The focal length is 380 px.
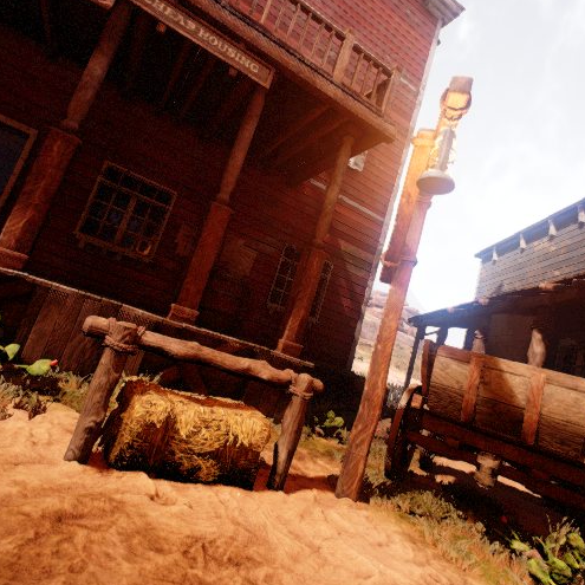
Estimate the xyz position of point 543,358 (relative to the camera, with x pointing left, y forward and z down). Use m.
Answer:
(-5.09, 8.03, 1.32)

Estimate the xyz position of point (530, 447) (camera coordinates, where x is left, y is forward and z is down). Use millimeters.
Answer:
(-1935, 3263, 1253)

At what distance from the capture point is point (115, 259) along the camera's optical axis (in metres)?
6.89

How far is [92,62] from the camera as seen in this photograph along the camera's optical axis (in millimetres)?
4267

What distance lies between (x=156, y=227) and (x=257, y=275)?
2333 mm

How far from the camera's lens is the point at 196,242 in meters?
4.91

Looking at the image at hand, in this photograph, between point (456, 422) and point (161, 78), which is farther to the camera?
point (161, 78)

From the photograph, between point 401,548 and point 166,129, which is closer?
point 401,548

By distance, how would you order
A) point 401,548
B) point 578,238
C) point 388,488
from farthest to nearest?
point 578,238 → point 388,488 → point 401,548

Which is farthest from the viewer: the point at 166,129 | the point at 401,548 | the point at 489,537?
the point at 166,129

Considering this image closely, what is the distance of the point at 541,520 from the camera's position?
503cm

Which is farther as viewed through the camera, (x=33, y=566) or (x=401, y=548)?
(x=401, y=548)

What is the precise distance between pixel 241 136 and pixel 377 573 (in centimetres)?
497

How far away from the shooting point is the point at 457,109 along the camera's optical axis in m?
2.50

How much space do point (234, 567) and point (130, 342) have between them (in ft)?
4.75

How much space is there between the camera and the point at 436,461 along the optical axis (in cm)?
693

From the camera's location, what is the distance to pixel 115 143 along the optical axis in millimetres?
6852

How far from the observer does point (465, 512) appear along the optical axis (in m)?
4.12

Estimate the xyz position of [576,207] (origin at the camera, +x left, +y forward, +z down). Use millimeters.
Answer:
(-7829, 10683, -2398)

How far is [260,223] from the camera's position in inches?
328

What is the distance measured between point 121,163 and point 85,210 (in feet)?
3.69

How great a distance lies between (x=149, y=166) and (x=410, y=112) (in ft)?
24.4

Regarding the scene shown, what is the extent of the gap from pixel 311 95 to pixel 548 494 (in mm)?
5665
